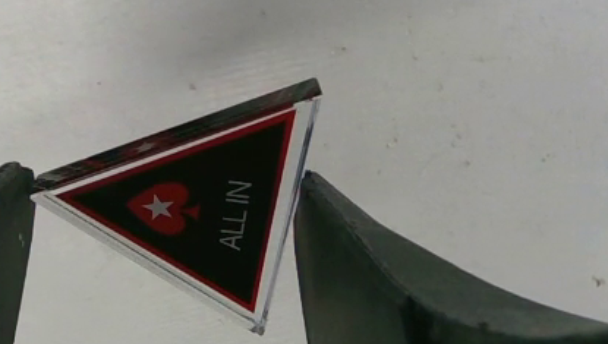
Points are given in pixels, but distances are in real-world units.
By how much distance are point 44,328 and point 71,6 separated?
0.153 metres

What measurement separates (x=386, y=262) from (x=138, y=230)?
7.0cm

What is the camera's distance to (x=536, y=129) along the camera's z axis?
0.923 ft

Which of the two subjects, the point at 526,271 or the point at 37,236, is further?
the point at 526,271

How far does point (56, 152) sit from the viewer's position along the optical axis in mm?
252

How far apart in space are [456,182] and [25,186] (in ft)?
0.652

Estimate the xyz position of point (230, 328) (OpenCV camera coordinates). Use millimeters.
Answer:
(-35, 73, 302)

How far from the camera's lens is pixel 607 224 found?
307mm

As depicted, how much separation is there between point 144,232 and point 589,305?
0.817 feet

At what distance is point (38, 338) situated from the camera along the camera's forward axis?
290mm

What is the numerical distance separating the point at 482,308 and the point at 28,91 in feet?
0.696

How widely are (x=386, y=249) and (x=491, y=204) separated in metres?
0.204

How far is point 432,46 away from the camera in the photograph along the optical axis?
0.847 ft

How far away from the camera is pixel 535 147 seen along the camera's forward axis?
0.285m

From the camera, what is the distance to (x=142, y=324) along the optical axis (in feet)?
0.967

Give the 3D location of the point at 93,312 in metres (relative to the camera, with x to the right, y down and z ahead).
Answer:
(-0.098, 0.065, 0.288)

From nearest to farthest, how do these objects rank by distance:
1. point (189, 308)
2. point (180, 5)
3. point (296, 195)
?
1. point (296, 195)
2. point (180, 5)
3. point (189, 308)

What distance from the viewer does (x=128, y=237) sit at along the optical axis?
0.146 meters

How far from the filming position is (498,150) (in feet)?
0.927

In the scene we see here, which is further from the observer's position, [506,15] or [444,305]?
[506,15]

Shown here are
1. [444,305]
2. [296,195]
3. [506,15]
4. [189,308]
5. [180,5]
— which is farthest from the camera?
[189,308]

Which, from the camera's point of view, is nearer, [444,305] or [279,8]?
[444,305]

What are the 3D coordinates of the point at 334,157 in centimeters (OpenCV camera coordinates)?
(1.2, -0.7, 27.2)
